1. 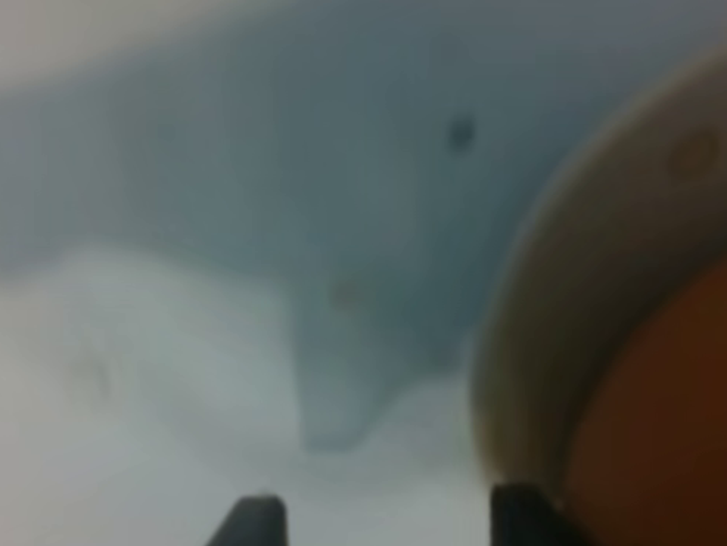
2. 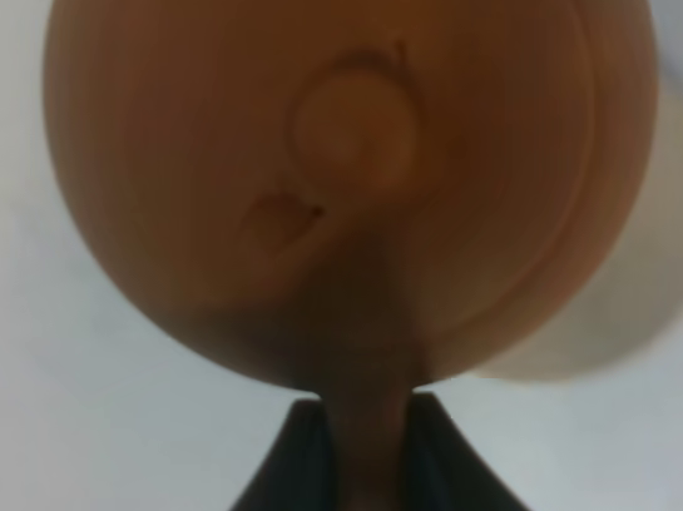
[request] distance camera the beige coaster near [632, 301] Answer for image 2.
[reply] 26.4 cm
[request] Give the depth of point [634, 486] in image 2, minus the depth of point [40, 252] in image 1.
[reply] 15.8 cm
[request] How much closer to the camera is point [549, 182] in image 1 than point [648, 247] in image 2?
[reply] 12.4 cm
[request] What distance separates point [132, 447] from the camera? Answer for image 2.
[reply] 25.0 cm
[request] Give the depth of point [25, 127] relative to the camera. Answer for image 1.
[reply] 12.7 cm
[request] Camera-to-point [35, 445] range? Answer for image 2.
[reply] 24.4 cm
